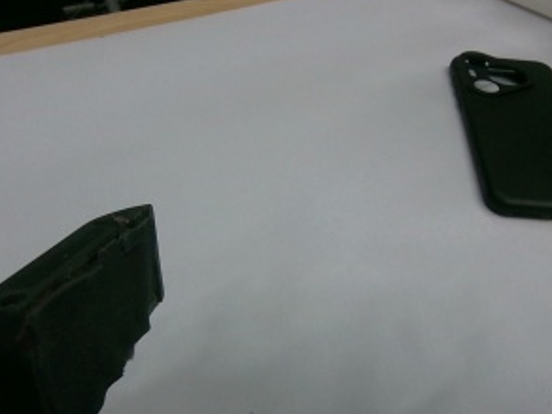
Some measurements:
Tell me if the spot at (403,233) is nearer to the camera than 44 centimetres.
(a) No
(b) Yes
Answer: b
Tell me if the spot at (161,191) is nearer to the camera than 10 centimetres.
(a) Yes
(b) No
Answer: b
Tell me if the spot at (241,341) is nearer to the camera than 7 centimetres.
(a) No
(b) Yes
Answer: a
